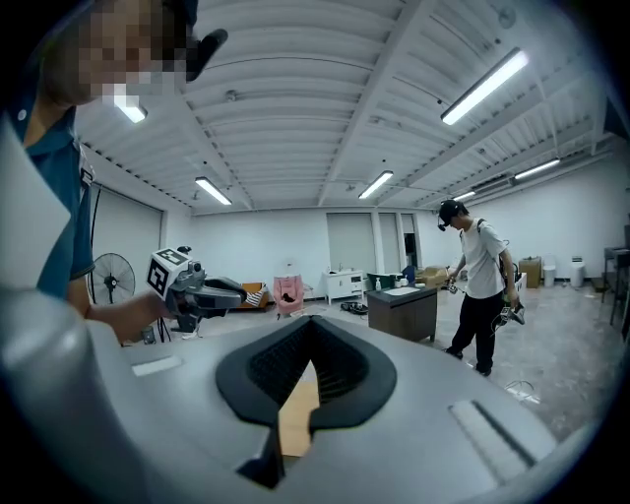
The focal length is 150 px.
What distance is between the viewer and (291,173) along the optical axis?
109.49 inches

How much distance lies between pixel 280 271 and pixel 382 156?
363.1cm

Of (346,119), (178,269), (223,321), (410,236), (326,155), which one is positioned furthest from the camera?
(410,236)

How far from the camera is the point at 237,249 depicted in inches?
156.91

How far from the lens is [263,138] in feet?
5.78

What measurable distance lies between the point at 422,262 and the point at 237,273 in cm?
600.7

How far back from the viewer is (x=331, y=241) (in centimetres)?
443.6

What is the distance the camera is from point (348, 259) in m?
4.45

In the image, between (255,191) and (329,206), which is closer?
(255,191)

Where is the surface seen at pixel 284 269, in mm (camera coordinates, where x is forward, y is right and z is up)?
(4091, -803, -606)

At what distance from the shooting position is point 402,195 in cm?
397.0

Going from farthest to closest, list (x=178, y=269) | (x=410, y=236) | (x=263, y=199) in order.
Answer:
(x=410, y=236) → (x=263, y=199) → (x=178, y=269)

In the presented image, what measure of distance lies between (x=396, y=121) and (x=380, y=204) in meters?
2.99

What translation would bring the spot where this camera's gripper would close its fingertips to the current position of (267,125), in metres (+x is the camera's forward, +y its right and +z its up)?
(1.433, -0.586, 1.616)

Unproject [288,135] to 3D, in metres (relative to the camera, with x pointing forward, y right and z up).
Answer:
(1.773, -0.345, 1.569)

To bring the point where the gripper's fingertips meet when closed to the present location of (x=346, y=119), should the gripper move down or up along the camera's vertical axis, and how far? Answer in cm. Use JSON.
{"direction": "up", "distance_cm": 166.8}

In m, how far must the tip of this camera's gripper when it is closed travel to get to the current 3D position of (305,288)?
3.98

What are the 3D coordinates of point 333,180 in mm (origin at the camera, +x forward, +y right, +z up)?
(2783, 388, 1328)

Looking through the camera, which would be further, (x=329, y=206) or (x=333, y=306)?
(x=329, y=206)

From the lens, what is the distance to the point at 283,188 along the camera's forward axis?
3.40 metres

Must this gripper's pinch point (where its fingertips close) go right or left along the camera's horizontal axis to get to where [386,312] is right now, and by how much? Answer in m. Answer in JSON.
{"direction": "right", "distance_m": 0.775}

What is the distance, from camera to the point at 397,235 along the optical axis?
4.73 meters

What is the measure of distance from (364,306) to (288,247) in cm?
251.9

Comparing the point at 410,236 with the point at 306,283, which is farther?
the point at 410,236

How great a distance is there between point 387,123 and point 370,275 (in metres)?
3.62

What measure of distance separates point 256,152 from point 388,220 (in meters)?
4.46

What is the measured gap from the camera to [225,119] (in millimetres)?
1285
